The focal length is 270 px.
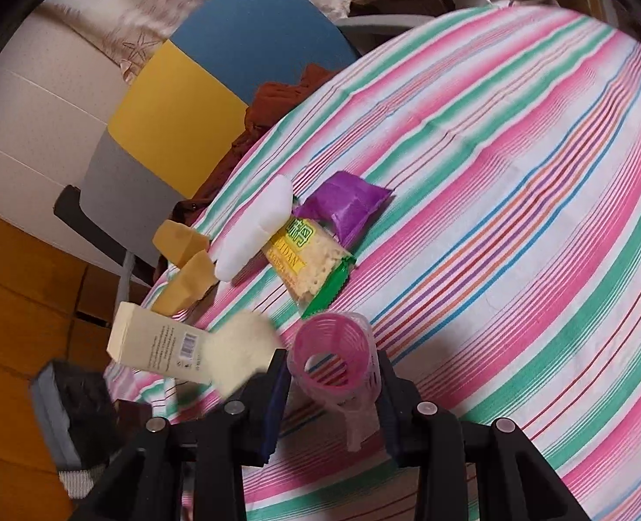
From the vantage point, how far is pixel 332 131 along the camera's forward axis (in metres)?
0.268

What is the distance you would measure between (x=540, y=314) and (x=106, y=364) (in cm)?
147.5

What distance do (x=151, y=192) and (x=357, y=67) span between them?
2.716ft

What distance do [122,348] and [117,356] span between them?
1.0 centimetres

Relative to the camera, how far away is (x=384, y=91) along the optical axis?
246 mm

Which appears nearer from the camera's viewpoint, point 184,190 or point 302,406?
point 302,406

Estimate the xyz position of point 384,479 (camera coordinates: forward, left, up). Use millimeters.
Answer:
(104, -34, -115)

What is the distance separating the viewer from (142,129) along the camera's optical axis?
656 millimetres

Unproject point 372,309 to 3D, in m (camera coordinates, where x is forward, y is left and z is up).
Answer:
(0.158, -0.031, -0.030)

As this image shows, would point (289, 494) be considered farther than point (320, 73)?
No

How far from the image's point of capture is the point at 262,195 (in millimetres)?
219

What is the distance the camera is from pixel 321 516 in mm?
108

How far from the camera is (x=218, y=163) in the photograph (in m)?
0.768

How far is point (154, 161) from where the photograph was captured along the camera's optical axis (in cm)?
73.3

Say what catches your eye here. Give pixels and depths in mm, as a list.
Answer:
- striped tablecloth (505, 198): 133 mm
- pink hair roller (313, 334): 109 mm
- sock (239, 351): 196 mm

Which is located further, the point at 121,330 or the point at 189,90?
the point at 189,90

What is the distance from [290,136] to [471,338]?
0.975ft

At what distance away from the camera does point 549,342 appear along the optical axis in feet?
0.292
